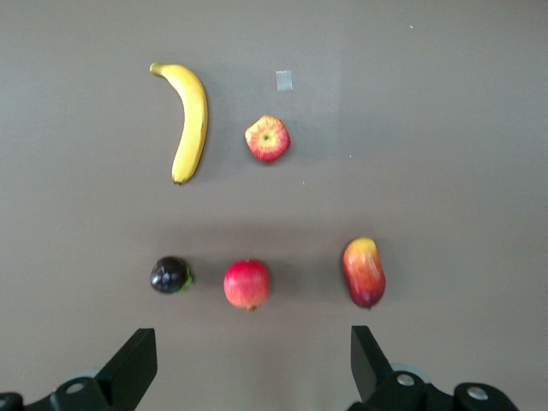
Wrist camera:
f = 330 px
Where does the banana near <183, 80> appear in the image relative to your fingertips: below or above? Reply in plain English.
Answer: In the image, the banana near <183, 80> is above the fingertips.
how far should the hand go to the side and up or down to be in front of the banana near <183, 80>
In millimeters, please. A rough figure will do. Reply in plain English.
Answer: Slide 132 millimeters to the left and 227 millimeters up.
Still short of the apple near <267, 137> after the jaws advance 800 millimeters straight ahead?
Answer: no
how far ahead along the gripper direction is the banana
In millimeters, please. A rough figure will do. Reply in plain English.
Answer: It's 360 millimeters.
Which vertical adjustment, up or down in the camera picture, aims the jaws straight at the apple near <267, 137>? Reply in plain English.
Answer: Direction: up.
